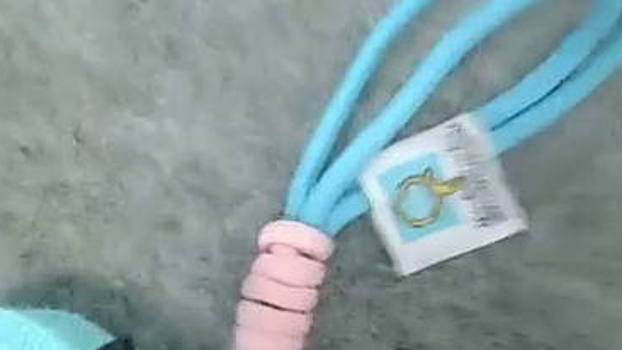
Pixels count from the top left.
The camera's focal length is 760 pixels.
Question: What does the small white tag at 437,189 measure across? (in cm) Round it.
Answer: Approximately 3 cm.

Question: How far from the camera would you say the small white tag at 437,189 is? (in cm) Round it.
Answer: Approximately 17 cm.

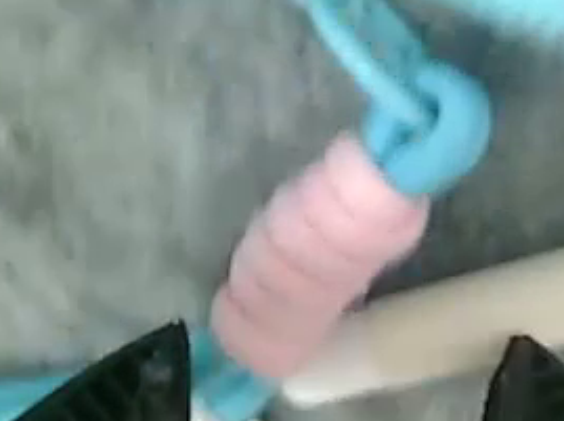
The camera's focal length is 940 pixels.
Question: How far from the camera would you say the pink bead at 330,231 is? (in cm) Round it.
Answer: Approximately 12 cm.

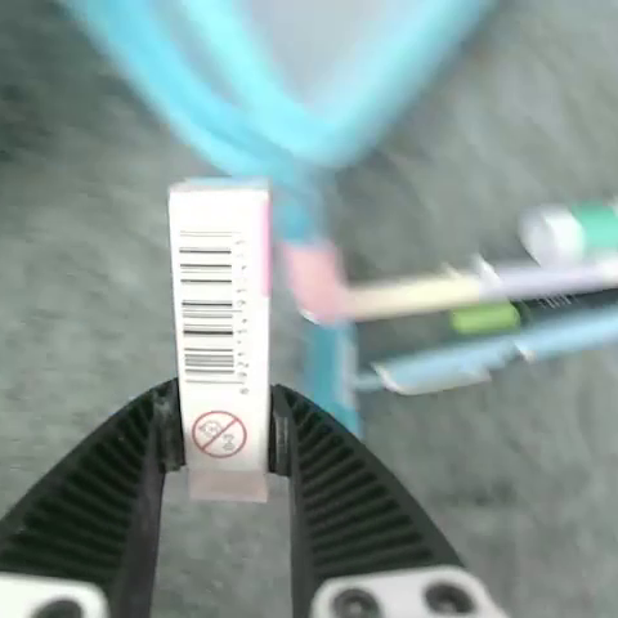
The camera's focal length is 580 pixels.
Question: How far from the camera would you say the blue pen at 437,370 is? (in cm) Round it.
Answer: Approximately 24 cm.

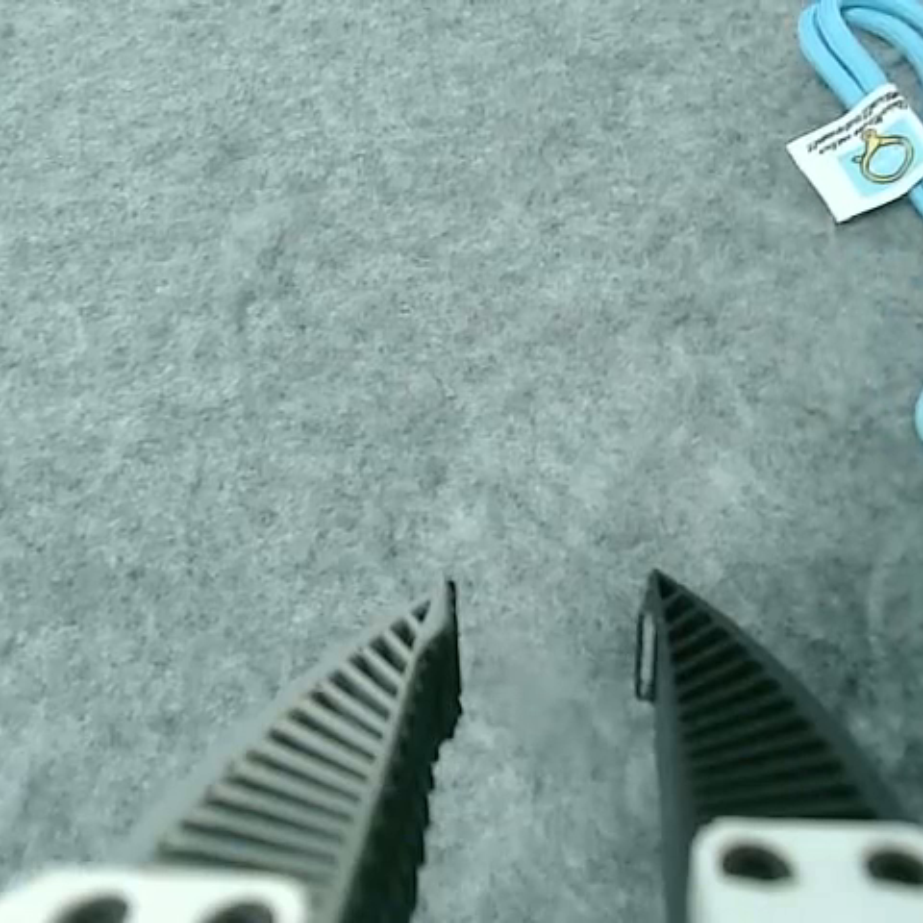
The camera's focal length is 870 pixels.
Question: How far from the camera would you say the small tag at 875,152 is? (in cm) Round it.
Answer: Approximately 22 cm.

